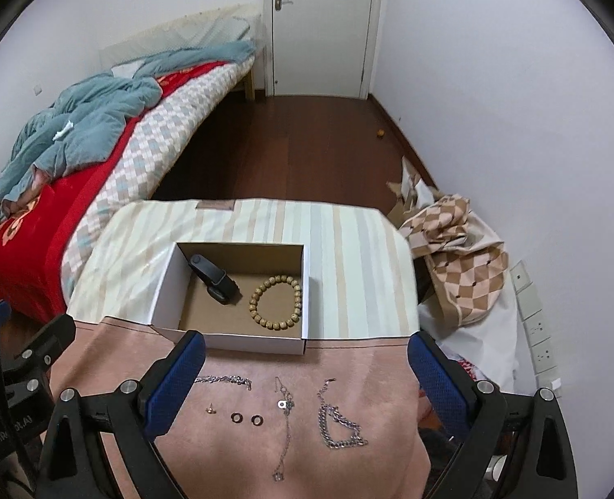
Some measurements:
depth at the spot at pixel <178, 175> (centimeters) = 120.1
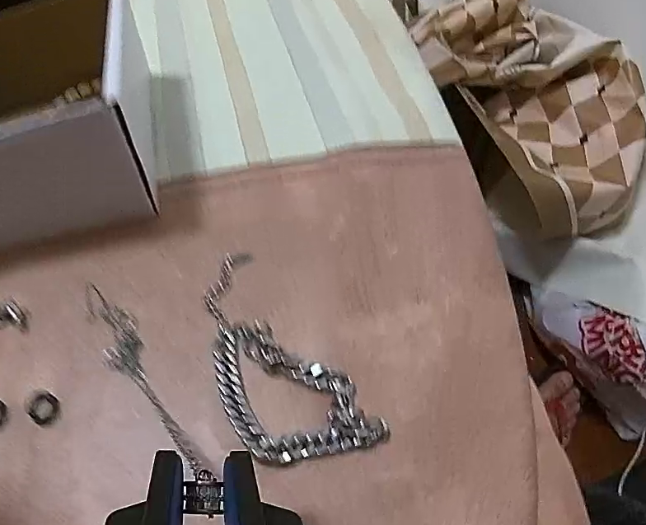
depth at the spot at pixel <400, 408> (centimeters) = 18.0
